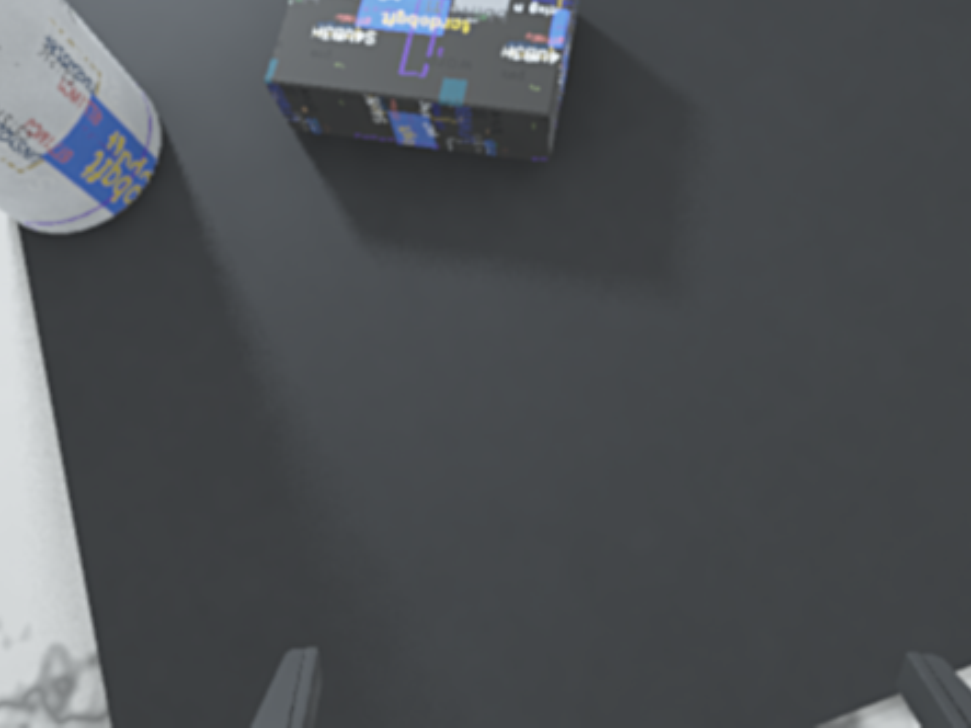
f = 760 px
the box located at (428, 42) lateral side vs the fingertips: left
fingertip-to-can located at (3, 73) lateral offset: 14.5 cm left
the point at (610, 237) lateral position vs fingertips: 2.9 cm right
approach-axis distance from fingertips to the can located at (3, 73): 13.0 cm
the point at (904, 404) along-axis offset from the fingertips: 11.3 cm
